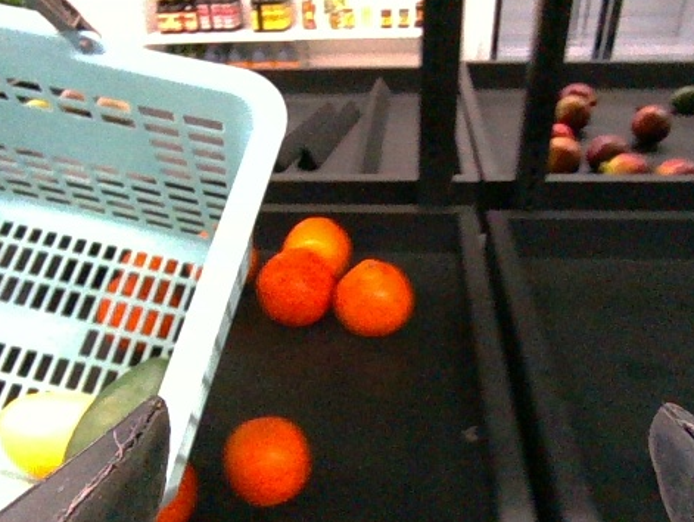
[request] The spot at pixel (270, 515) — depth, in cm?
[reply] Somewhere near 50.8 cm.
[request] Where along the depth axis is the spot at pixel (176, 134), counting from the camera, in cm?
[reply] Around 43.4 cm.
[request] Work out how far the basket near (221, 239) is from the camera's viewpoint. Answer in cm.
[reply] It's about 30.8 cm away.
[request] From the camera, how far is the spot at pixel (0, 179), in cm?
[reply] It's 48.9 cm away.
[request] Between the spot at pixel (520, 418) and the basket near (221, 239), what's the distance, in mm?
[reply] Roughly 385 mm in a straight line.
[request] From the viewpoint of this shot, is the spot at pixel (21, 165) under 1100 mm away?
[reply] Yep.
